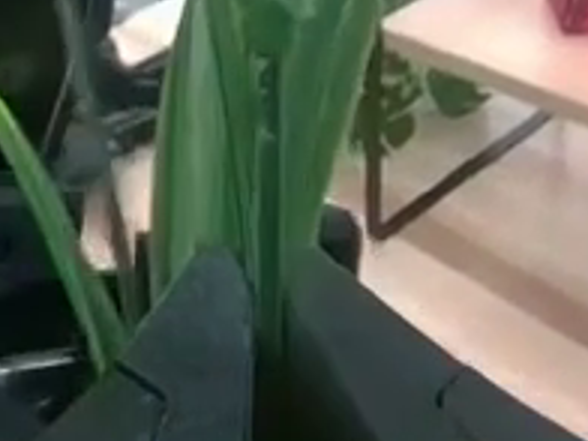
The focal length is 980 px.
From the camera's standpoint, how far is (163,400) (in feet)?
0.231

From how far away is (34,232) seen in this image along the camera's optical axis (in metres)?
0.184

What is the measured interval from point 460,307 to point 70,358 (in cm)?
41.2

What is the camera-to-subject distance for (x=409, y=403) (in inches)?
2.86

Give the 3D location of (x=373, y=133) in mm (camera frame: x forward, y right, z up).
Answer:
(653, 50, 58)

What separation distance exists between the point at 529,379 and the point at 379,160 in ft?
0.632

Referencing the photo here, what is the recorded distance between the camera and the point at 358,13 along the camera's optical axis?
4.06 inches

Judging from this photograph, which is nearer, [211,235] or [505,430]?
[505,430]

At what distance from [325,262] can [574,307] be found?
0.492 meters

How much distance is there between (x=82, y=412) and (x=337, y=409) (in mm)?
20

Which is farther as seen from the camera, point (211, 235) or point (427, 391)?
point (211, 235)

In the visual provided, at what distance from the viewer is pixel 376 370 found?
0.254 ft

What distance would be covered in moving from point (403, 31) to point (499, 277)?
15.9 cm

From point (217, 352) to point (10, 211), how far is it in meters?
0.114

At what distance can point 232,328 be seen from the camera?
8.4 centimetres

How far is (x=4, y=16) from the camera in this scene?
0.175m

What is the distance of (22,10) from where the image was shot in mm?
177

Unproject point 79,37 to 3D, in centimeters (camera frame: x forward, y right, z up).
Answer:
(18.8, -4.3, 3.6)

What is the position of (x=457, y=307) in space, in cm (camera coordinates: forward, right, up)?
(57.3, 8.9, -4.7)

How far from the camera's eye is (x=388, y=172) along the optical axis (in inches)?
26.50
